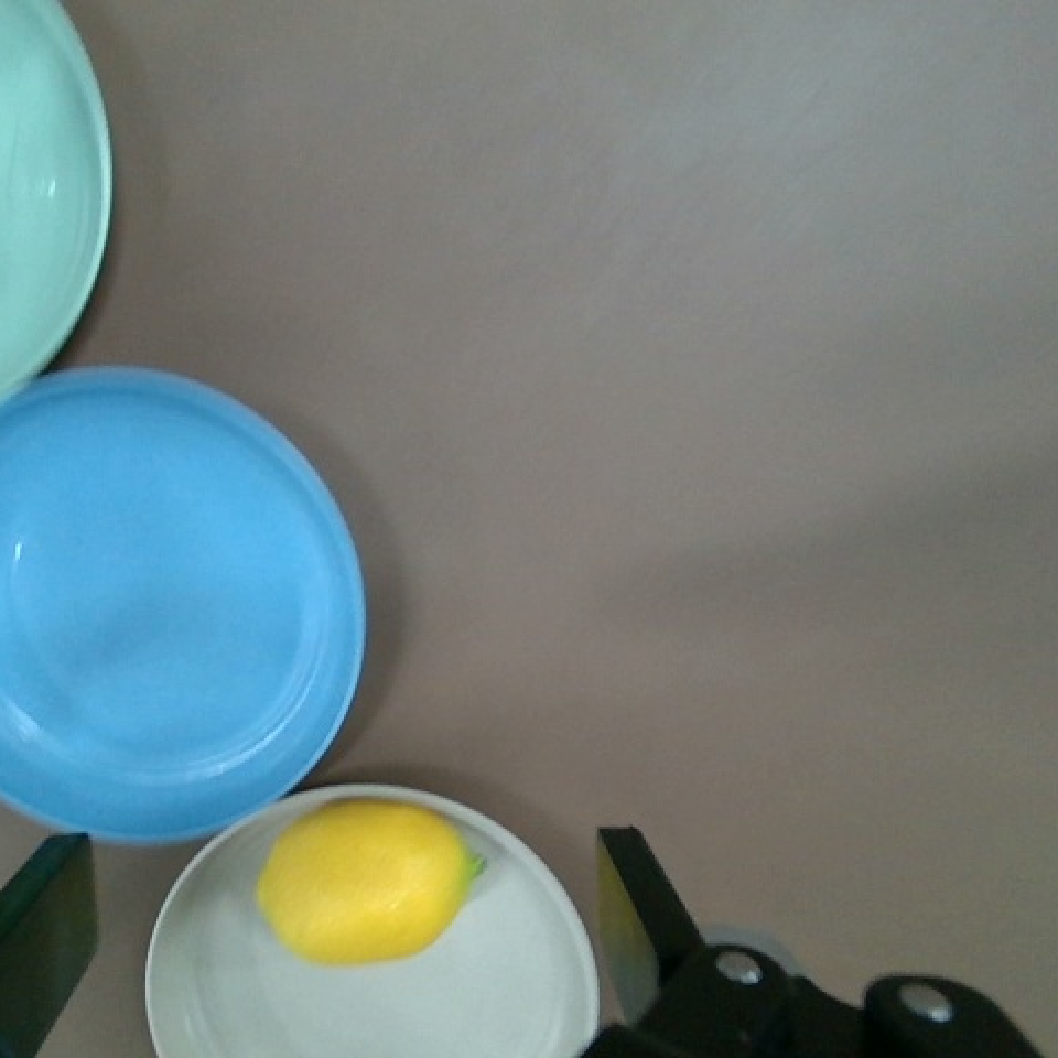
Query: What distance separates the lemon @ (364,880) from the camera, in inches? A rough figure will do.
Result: Looking through the camera, the lemon @ (364,880) is about 13 in away.
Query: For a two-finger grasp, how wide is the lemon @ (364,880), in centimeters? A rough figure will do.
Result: Measured across, the lemon @ (364,880) comes to 9 cm.
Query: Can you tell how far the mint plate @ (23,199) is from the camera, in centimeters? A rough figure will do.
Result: The mint plate @ (23,199) has a depth from the camera of 35 cm.
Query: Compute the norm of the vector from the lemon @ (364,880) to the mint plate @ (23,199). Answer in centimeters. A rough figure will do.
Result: Measured in 3D, the distance from the lemon @ (364,880) to the mint plate @ (23,199) is 31 cm.
